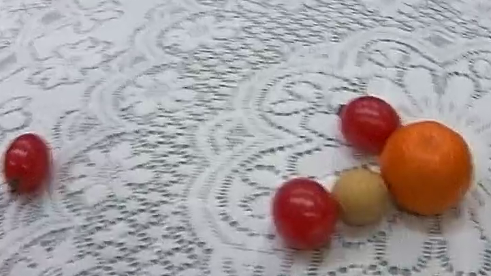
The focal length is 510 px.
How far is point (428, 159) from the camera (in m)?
0.22
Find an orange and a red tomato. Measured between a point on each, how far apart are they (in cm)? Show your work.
Orange: at (426, 167), depth ≈ 21.7 cm
Red tomato: at (306, 212), depth ≈ 21.5 cm
Difference across the image ≈ 5.6 cm
Depth difference = 21.7 − 21.5 = 0.2 cm
Distance = √(difference across the image² + depth difference²) = √(5.6² + 0.2²) = 5.6 cm
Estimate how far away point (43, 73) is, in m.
0.35
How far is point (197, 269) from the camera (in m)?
0.23
